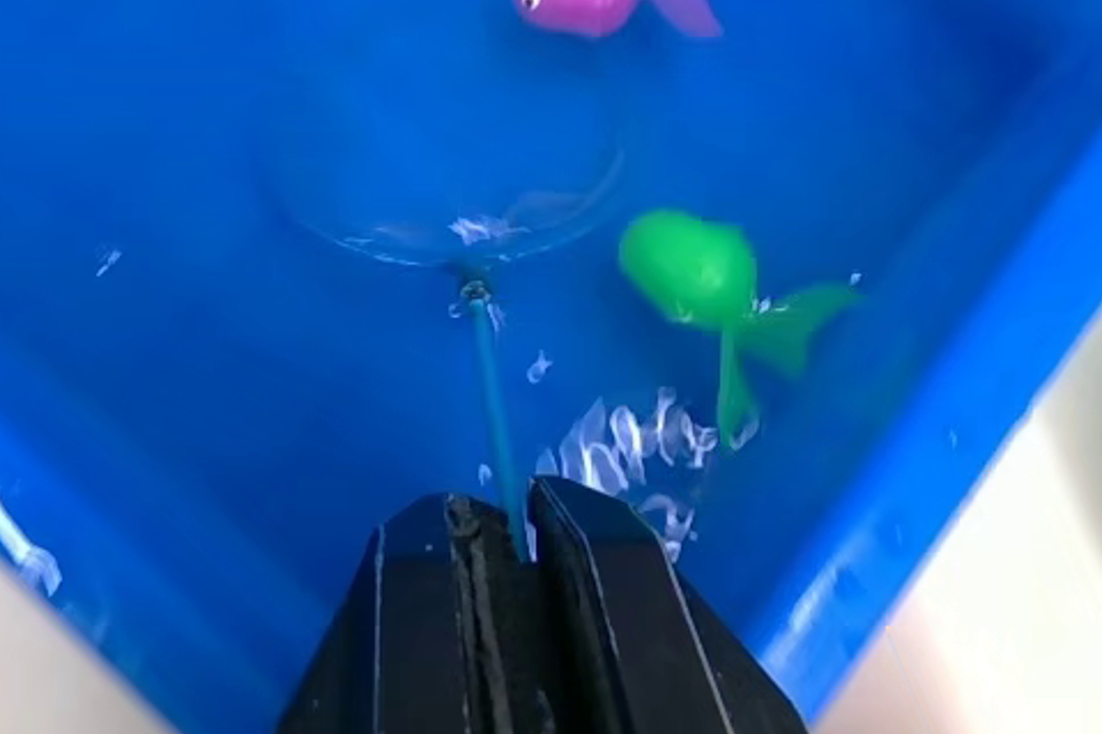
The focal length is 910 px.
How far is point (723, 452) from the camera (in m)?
0.145
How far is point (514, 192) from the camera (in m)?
0.165
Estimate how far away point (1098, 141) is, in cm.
10.5
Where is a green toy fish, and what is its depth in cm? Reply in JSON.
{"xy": [686, 263], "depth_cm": 14.4}
